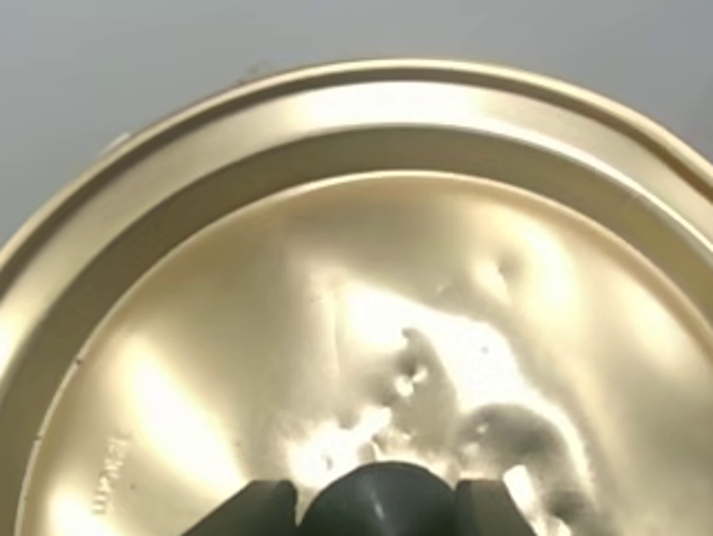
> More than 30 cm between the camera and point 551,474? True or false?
False
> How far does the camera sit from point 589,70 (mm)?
~439 mm
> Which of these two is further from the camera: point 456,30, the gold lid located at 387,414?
Point 456,30
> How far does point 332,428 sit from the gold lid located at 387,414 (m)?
~0.01 m
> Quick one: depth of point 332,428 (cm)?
~15 cm
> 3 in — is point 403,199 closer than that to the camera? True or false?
False
